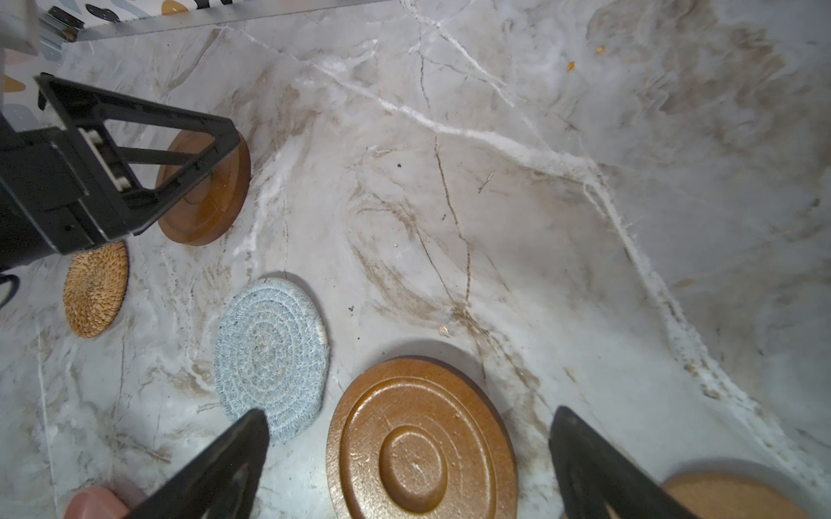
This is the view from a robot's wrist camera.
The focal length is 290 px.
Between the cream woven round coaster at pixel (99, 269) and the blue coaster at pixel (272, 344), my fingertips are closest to the blue coaster.
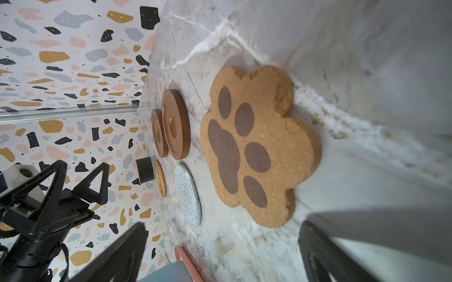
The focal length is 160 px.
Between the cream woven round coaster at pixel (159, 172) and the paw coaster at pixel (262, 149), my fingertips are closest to the paw coaster.
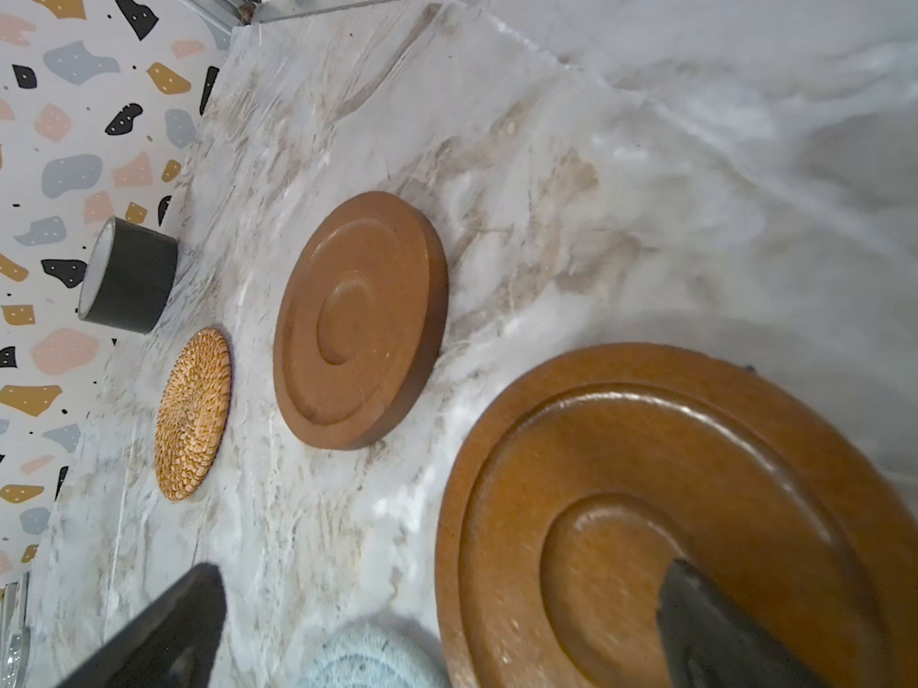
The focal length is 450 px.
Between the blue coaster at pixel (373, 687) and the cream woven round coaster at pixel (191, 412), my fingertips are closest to the blue coaster.
